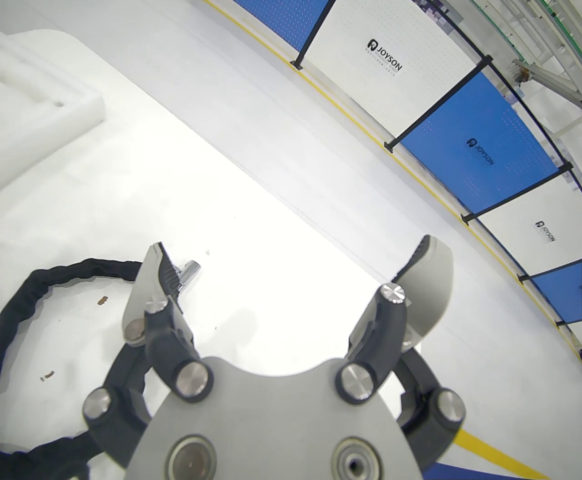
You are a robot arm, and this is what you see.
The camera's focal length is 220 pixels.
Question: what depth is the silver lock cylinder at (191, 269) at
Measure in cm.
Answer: 28.7 centimeters

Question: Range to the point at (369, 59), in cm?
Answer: 206.0 centimeters

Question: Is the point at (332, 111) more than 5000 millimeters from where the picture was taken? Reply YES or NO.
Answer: NO

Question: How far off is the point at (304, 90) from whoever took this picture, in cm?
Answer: 212.3 centimeters

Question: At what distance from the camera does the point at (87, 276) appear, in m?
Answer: 0.224 meters

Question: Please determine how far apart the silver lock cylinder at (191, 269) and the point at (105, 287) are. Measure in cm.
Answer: 9.6 centimeters

